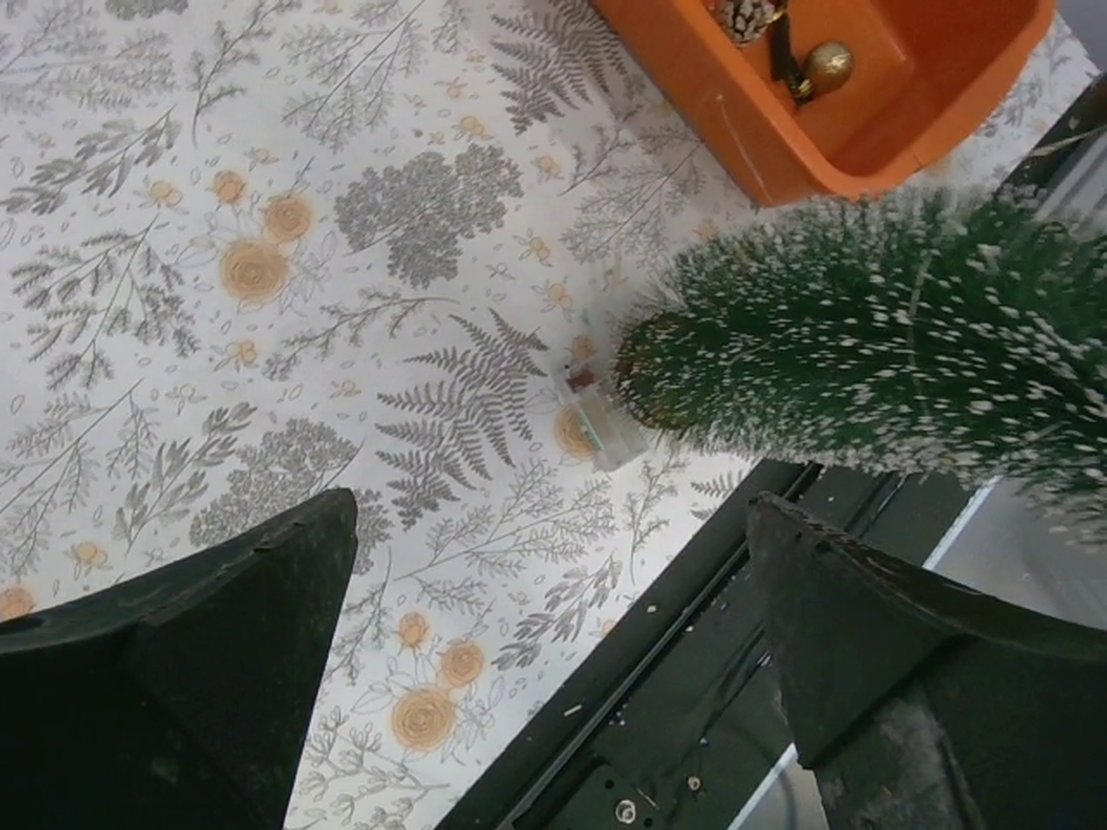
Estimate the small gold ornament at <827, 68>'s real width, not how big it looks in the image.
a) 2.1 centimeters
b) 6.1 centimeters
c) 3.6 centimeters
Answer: c)
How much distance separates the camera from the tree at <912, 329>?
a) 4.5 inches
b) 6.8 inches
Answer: b)
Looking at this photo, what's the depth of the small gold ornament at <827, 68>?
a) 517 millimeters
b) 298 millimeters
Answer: a)
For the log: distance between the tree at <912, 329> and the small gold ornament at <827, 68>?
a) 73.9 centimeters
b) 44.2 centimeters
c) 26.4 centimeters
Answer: b)
